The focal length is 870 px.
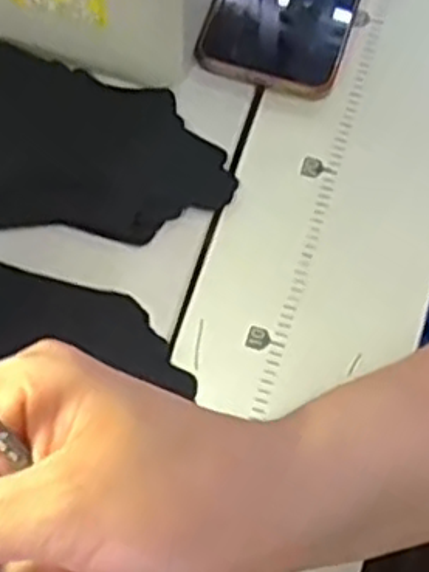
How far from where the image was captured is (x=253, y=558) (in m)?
0.240

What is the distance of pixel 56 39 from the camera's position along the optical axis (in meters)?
0.453

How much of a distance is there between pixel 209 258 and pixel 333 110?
0.353 ft

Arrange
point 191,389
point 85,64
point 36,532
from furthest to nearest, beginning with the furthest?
point 85,64, point 191,389, point 36,532

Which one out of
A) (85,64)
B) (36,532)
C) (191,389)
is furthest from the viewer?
(85,64)

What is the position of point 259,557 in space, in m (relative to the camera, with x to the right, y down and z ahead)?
(0.013, 0.077, 0.241)

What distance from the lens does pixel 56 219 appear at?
17.15 inches

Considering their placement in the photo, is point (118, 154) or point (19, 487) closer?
point (19, 487)

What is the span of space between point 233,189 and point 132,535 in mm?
266

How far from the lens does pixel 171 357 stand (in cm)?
42.0

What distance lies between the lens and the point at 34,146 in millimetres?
436

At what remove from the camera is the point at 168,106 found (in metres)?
0.465

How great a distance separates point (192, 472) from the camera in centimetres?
22.3

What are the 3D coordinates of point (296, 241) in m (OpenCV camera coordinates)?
(0.042, -0.023, 0.445)

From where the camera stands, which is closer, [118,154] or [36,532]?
[36,532]

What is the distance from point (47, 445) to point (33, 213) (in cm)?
22.6

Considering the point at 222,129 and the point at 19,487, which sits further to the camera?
the point at 222,129

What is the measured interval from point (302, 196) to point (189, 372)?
0.368 ft

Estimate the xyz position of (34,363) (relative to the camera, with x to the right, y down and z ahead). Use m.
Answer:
(-0.049, 0.021, 0.235)

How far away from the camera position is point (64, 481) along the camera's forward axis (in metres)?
0.216

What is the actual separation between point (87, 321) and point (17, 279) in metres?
0.040

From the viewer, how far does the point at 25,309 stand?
1.389 ft

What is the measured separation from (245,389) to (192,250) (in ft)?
0.249
